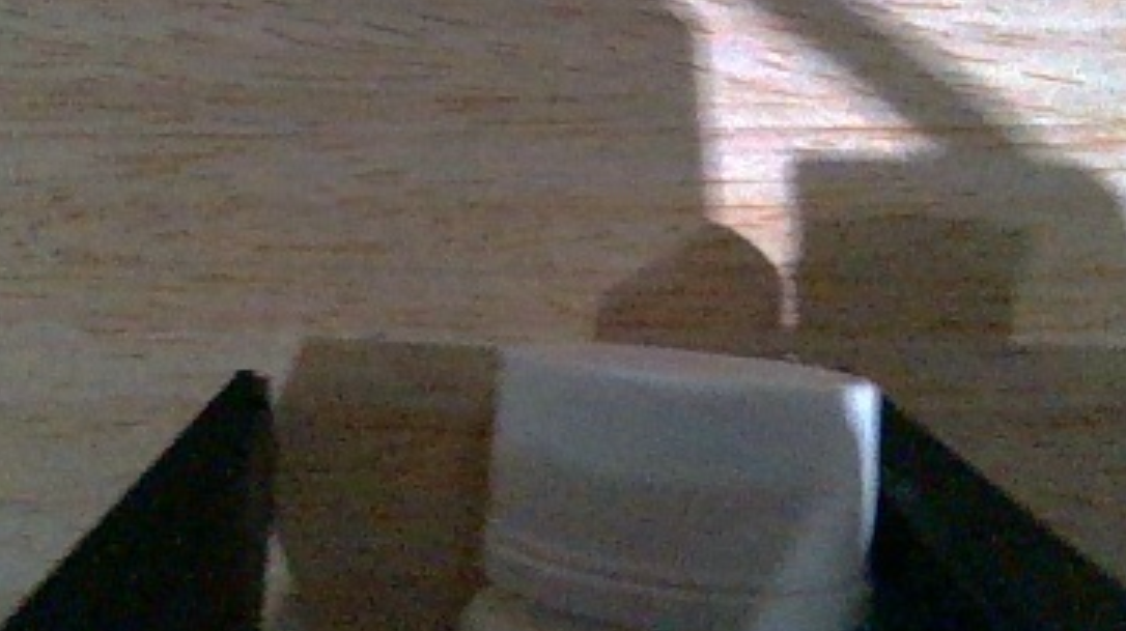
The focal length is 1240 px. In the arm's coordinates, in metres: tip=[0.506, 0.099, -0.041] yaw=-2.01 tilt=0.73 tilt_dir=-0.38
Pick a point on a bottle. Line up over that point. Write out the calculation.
Bottle: pixel (670, 582)
Where the gripper would land: (533, 426)
Gap right in the image: about 0.009 m
Gap up in the image: about -0.009 m
Image right, in the arm's axes = (cos(yaw), sin(yaw)) = (cos(-2.01), sin(-2.01)) = (-0.425, -0.905)
Image up, in the arm's axes = (-sin(yaw), cos(yaw)) = (0.905, -0.425)
Move = gap right * image right + gap up * image up = 0.009 * (-0.425, -0.905) + (-0.009) * (0.905, -0.425) = (-0.012, -0.004) m
New position = tip + move = (0.506, 0.099) + (-0.012, -0.004) = (0.494, 0.095) m
Length of the move = sqrt((-0.012)^2 + (-0.004)^2) = 0.013 m
Lined up before the move (within 0.02 m)? 0.013 < 0.02, so yes
